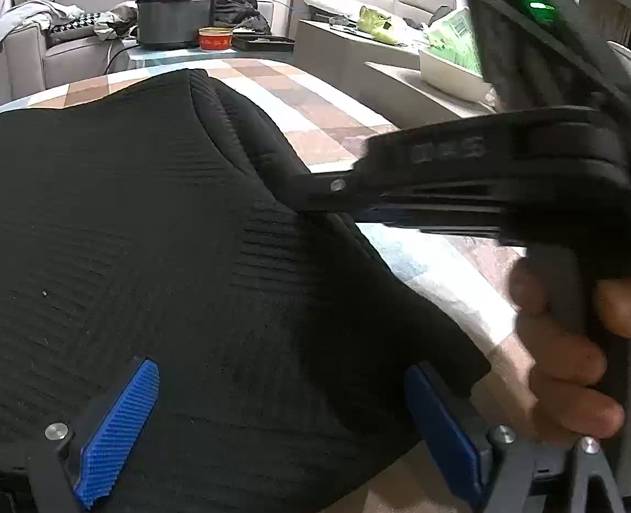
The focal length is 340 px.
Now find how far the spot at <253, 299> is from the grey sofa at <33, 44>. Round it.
193cm or so.
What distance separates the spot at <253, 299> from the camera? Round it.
15cm.
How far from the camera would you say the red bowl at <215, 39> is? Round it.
Roughly 102cm from the viewpoint.
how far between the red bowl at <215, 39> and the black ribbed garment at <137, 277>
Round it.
Close to 121cm.
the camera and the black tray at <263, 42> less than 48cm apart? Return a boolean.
false
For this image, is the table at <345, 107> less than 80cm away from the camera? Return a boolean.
true
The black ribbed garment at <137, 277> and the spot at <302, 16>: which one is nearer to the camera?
The black ribbed garment at <137, 277>, it seems.
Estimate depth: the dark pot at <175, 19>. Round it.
Maybe 94cm.
